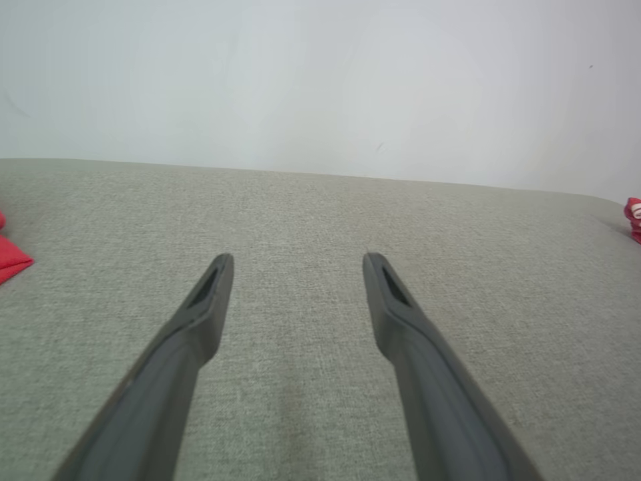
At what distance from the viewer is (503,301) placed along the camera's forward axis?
24.8cm

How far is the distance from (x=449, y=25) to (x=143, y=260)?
1.788 feet

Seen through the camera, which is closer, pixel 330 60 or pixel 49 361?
pixel 49 361

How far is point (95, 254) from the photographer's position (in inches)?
7.52

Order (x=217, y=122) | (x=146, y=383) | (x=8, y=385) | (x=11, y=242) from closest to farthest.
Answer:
(x=146, y=383) → (x=8, y=385) → (x=11, y=242) → (x=217, y=122)

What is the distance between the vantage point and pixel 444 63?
52.8 cm

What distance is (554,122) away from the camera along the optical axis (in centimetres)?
62.2

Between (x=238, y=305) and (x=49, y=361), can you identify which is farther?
(x=238, y=305)

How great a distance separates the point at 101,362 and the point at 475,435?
15.4 centimetres

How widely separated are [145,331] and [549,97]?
28.44 inches

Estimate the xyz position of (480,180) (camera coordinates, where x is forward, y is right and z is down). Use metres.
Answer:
(0.648, 0.303, -0.113)

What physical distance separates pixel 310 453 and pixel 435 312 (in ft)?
0.416

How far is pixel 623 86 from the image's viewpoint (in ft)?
2.022

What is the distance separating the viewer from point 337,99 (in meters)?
0.515

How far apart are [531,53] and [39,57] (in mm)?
728

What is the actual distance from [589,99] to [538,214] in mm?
361

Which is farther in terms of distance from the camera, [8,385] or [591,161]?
[591,161]

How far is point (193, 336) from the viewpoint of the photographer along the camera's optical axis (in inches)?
2.96

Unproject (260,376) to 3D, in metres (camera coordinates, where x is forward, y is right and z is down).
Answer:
(0.151, -0.029, 0.066)

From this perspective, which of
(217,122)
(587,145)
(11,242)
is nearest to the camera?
(11,242)

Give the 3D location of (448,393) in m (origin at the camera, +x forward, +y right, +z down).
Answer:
(0.065, 0.026, 0.031)

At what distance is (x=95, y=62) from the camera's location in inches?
16.06

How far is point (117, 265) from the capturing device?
0.187 m
